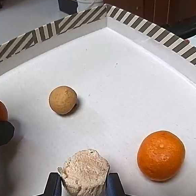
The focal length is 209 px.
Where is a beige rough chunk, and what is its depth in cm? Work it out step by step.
Pixel: (85, 178)
Edges: (67, 193), (103, 157)
Size in the image = sqrt((103 - 67)^2 + (193 - 157)^2) = 51 px
Real size: about 3.0 cm
Depth = focal length * real size / size in the image = 209 * 3.0 / 51 = 12.3 cm
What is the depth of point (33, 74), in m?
0.218
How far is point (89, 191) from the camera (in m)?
0.114
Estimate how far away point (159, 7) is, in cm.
117.4
